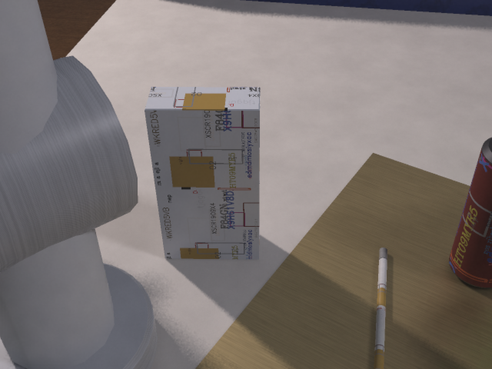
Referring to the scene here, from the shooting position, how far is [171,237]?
0.538m

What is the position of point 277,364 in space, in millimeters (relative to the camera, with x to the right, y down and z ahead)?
(25, 141, 467)

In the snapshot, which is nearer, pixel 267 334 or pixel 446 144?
pixel 267 334

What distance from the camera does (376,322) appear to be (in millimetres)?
491

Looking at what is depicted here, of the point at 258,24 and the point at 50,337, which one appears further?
the point at 258,24

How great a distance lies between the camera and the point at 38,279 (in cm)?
36.7

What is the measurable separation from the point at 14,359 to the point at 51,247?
4.81 inches

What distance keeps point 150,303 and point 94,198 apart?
158 mm

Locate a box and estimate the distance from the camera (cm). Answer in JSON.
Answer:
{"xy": [206, 170], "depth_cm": 48.8}

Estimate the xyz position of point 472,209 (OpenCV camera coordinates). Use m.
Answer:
(0.185, 0.020, 0.486)

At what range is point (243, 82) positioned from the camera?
811 millimetres

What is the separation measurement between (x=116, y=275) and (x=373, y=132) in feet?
1.211

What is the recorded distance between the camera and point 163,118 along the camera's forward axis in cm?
45.8

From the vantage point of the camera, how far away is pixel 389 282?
0.530m

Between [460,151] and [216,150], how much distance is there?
1.118ft

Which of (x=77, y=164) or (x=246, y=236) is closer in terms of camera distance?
(x=77, y=164)

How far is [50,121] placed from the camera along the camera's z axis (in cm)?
32.4

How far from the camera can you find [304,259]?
553mm
